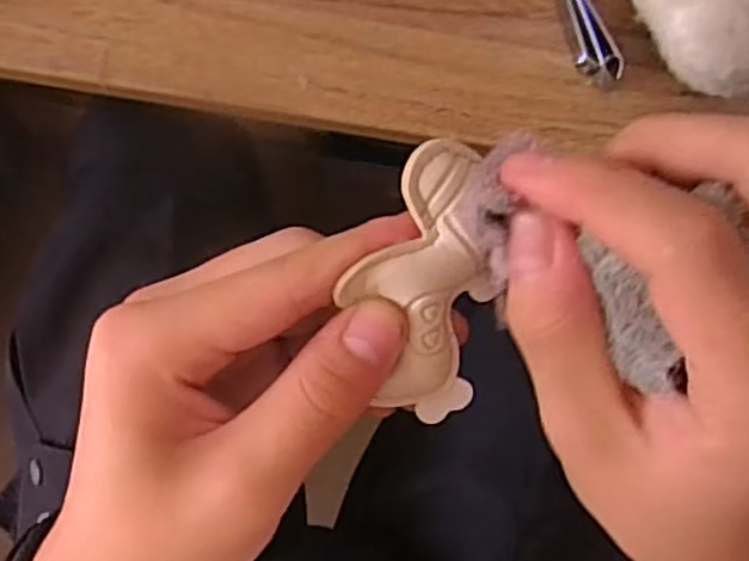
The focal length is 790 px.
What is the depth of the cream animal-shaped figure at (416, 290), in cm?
20.1
